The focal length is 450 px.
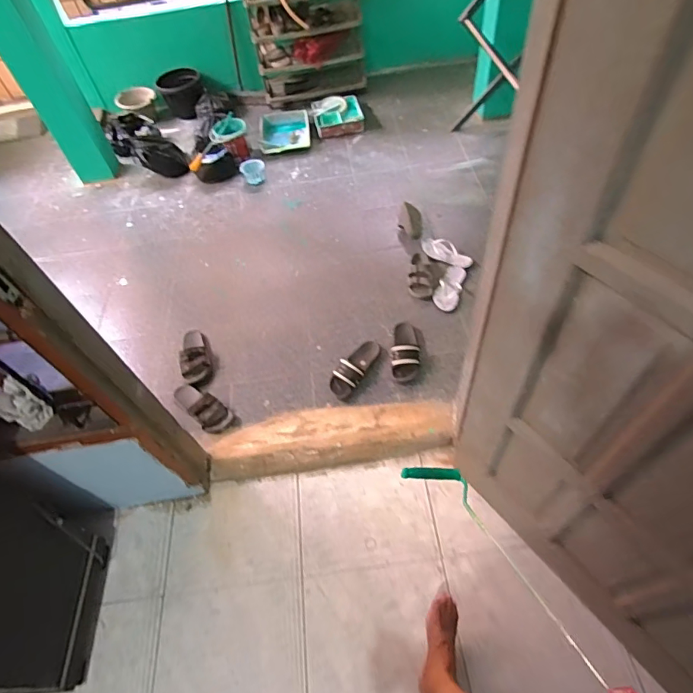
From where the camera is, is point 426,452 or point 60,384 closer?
point 60,384

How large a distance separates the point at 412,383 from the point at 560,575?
0.702 m

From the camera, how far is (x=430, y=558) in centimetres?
126.1

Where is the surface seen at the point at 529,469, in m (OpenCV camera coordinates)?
(0.420, 0.283, 1.032)

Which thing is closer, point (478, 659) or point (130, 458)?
point (478, 659)

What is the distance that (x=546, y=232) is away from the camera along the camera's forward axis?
0.599 meters

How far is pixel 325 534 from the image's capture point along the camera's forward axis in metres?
1.335

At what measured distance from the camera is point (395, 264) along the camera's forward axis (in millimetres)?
1929

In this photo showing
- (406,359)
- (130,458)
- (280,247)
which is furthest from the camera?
(280,247)

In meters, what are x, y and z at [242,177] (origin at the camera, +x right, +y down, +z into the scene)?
(-0.540, -0.884, 2.331)

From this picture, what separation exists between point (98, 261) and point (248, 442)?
49.65 inches

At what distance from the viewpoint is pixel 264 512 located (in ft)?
4.546

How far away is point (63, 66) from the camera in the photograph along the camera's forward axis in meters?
2.059

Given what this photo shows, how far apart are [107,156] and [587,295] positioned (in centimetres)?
257.0

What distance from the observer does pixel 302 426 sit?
1.515 m

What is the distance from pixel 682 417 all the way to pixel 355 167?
206.5 cm

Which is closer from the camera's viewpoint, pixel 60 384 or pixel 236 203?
pixel 60 384

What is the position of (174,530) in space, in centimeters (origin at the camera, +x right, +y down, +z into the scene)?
(-53.3, 56.7, 138.3)

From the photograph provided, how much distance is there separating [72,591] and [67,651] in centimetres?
13.7

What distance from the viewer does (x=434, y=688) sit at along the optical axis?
1.032 metres

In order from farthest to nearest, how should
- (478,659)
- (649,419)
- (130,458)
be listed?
(130,458) → (478,659) → (649,419)

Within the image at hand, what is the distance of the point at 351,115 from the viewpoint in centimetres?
254.3

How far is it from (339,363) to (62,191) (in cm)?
192.1
